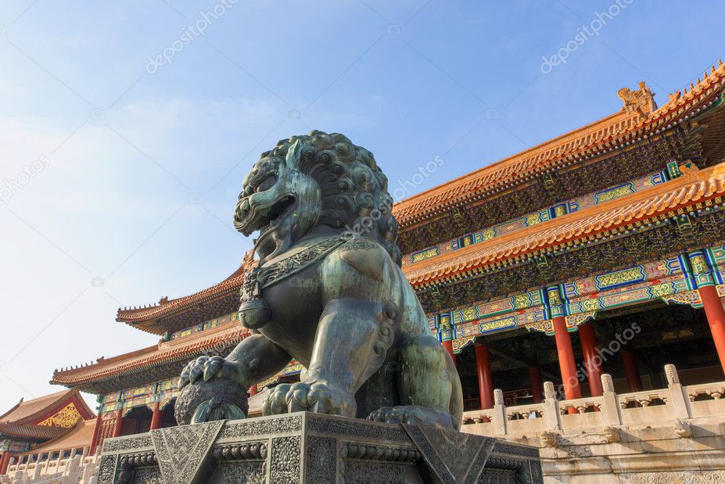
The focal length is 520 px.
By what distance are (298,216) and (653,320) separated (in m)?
13.9

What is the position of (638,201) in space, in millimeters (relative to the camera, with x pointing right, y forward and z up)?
(6364, 12030, 938)

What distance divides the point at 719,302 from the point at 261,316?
955 cm

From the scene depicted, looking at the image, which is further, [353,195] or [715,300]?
[715,300]

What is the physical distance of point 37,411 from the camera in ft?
98.2

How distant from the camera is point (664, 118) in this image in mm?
11455

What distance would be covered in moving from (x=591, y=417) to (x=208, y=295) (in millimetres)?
15141

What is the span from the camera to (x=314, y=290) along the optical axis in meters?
2.23

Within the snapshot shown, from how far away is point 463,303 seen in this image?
39.0 feet

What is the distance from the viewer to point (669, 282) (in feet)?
31.7

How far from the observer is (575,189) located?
44.1ft

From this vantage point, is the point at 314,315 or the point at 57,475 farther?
the point at 57,475

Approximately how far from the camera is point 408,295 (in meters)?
2.49

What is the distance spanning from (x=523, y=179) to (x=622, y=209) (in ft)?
8.71

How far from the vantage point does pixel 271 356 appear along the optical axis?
2.47 m

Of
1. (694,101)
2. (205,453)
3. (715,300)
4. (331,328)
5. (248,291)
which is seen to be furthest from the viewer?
(694,101)

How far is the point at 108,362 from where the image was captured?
2150 cm

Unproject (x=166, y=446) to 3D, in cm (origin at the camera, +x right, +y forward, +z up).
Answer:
(-71, 186, -74)

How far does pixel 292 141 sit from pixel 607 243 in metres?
8.83

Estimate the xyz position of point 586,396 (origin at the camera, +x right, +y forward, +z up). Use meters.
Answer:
(6.40, 14.91, -4.42)

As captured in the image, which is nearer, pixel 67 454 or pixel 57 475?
pixel 57 475

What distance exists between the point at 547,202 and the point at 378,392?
1258 cm

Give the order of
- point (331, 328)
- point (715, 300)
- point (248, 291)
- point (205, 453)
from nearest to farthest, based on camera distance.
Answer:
point (205, 453), point (331, 328), point (248, 291), point (715, 300)
